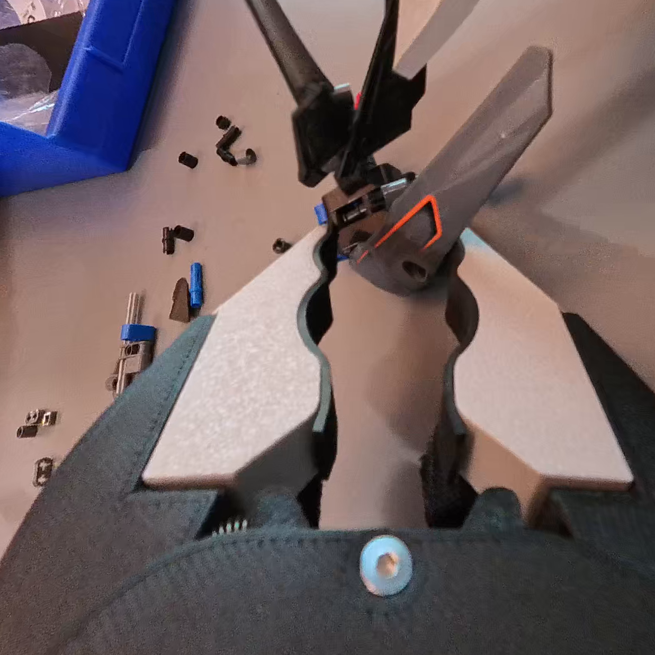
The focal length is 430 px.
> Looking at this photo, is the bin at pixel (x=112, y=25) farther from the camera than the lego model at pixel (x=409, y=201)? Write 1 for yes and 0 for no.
1
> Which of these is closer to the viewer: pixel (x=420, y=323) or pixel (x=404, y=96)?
pixel (x=404, y=96)
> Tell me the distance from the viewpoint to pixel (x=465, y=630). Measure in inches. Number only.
1.9
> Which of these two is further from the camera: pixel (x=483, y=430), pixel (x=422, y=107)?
pixel (x=422, y=107)
